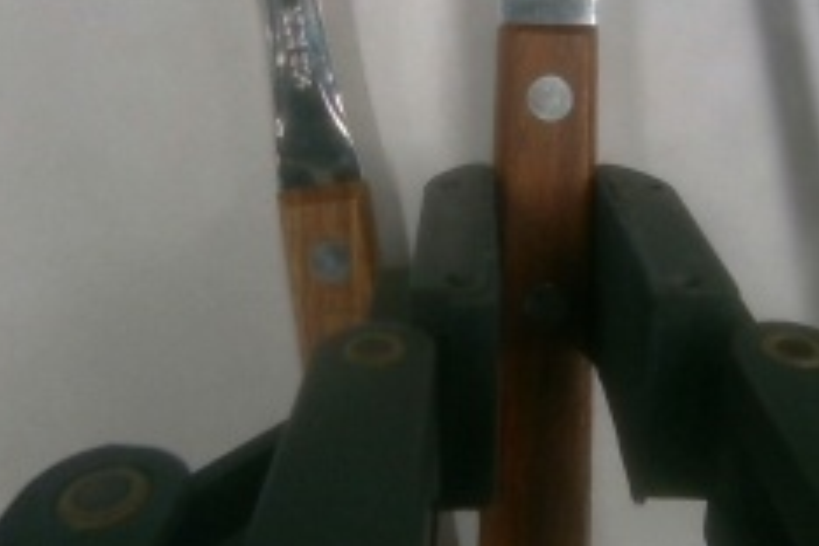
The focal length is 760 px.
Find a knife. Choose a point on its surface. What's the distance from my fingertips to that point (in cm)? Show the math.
Where the fingertips would meet: pixel (535, 219), depth ≈ 11.2 cm
Knife: pixel (533, 519), depth ≈ 9.0 cm
Forward = object depth − fingertip depth = 9.0 − 11.2 = -2.2 cm
Right of the fingertips ≈ -0.2 cm
Down from the fingertips ≈ 3.4 cm
Straight-line distance = √(forward² + right² + down²) = √((-2.2)² + (-0.2)² + 3.4²) = 4.1 cm
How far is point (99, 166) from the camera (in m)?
0.115
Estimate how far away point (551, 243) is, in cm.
9.0
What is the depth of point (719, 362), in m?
0.067
